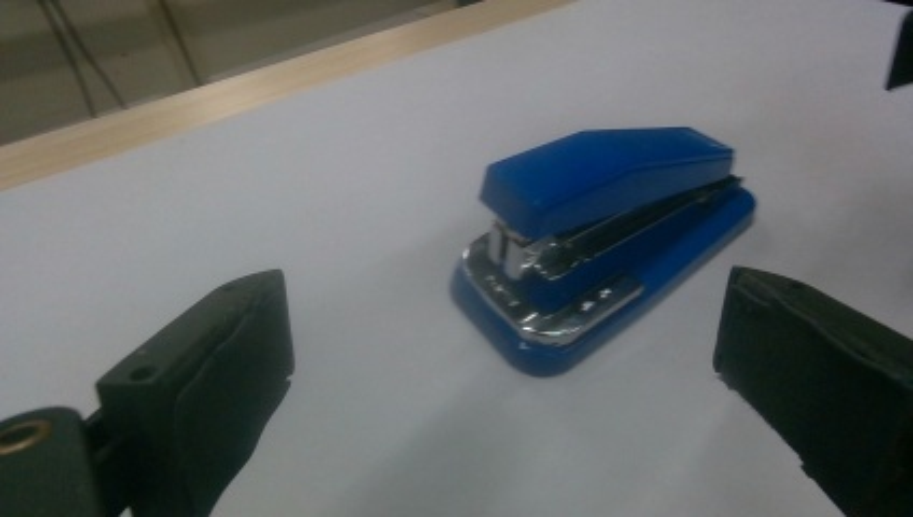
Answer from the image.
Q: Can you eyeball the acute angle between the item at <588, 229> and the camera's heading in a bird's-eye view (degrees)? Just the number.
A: 54
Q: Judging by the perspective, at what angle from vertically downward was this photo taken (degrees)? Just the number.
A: 43
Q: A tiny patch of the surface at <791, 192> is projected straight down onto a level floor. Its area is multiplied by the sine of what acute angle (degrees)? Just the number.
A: 90
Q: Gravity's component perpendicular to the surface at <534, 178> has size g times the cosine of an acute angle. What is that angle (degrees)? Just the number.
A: 8
